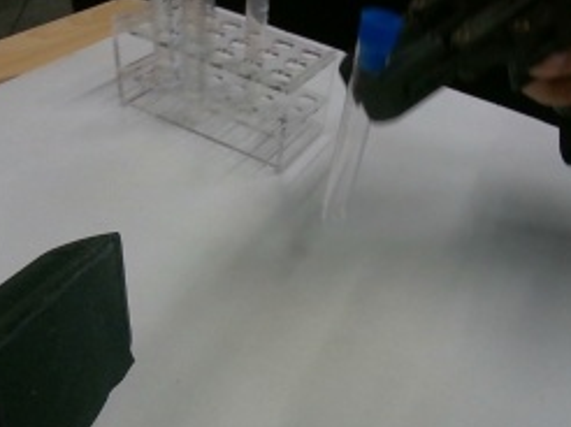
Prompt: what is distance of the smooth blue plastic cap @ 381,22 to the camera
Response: 19.9 cm

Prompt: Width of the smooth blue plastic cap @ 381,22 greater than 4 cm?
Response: Nope

